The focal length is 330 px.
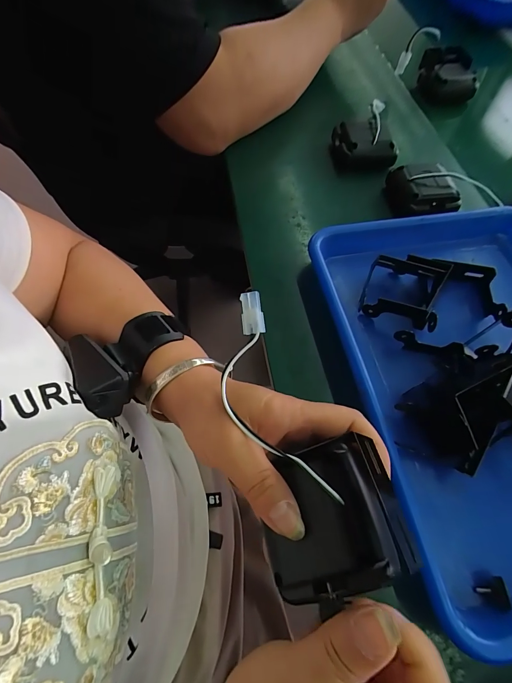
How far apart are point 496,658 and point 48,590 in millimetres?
237

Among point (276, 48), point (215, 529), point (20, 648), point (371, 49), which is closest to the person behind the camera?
point (20, 648)

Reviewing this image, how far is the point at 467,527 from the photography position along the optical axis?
23.4 cm

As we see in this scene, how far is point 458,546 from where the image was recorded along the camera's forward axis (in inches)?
8.99

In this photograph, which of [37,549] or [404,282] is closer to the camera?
[37,549]

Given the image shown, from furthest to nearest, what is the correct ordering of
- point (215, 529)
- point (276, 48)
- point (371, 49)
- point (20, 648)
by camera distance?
point (371, 49)
point (276, 48)
point (215, 529)
point (20, 648)

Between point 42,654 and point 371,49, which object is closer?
point 42,654

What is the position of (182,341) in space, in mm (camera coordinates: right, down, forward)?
(-54, 0, 244)

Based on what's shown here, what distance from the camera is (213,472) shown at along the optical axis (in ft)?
1.166

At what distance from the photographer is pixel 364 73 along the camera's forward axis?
543 mm

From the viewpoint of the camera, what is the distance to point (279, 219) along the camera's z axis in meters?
0.364

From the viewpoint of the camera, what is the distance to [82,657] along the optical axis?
0.501 feet

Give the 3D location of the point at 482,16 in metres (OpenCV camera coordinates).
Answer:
(0.407, -0.583, 0.595)

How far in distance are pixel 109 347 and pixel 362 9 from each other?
0.543m

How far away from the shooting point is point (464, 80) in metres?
0.474

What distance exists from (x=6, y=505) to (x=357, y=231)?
1.092ft

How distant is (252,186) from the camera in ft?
1.275

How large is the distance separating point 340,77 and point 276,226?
0.385 meters

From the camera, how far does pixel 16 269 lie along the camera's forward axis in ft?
0.704

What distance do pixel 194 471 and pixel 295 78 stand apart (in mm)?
482

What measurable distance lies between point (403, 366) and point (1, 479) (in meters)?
0.280

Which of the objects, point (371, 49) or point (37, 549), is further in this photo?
point (371, 49)

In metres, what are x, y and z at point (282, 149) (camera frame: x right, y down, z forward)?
(0.034, -0.245, 0.424)
